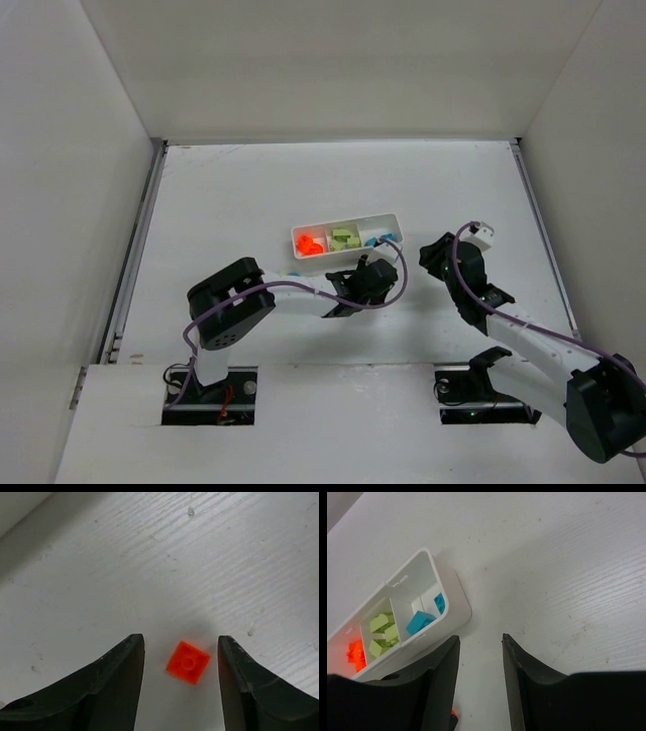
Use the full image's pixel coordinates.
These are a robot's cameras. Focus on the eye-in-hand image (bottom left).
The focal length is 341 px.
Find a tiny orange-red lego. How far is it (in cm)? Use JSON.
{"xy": [187, 661], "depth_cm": 16.1}
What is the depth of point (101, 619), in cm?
16.1
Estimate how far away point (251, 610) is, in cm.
16.4
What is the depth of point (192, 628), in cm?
16.3
